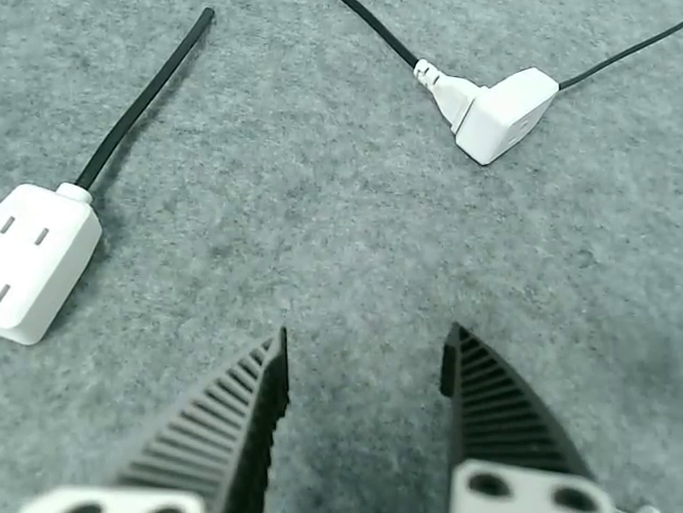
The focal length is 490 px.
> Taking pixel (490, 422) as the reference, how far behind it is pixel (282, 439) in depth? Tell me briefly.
Subtracting the depth of pixel (490, 422) from that of pixel (282, 439) gives 62 mm.
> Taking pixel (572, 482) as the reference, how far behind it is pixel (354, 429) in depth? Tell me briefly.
Subtracting the depth of pixel (572, 482) from that of pixel (354, 429) gives 81 mm.
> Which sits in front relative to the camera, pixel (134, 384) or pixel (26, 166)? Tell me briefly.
Comparing pixel (134, 384) with pixel (26, 166), the nearer to the camera is pixel (134, 384).
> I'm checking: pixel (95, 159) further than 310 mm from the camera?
No
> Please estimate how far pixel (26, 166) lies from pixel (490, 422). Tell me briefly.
In the real scene, pixel (26, 166) and pixel (490, 422) are separated by 172 mm, point to point.
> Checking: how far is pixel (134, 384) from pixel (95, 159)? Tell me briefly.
The straight-line distance between pixel (134, 384) and pixel (95, 159) is 76 mm.
